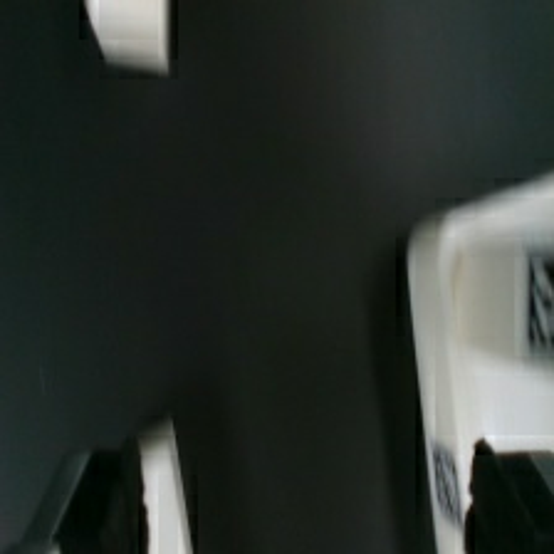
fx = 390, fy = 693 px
The z-distance from the camera to the spot at pixel (384, 401) is 22.5 centimeters.
From the look of it, the spot at pixel (107, 149) is 19.5 centimeters from the camera.
Between the spot at pixel (354, 288) and the spot at pixel (95, 280), the greater distance from the camera belongs to the spot at pixel (354, 288).
Along the camera's viewing axis, the spot at pixel (85, 100) is 19.3 centimeters out.
From where the picture was taken, the spot at pixel (295, 443) is about 21.3 centimeters away.
The distance from the camera to the spot at pixel (419, 320) comes out to 22.3 centimeters.
Between the spot at pixel (107, 149) and the spot at pixel (85, 100), the distance is 1.7 centimeters.
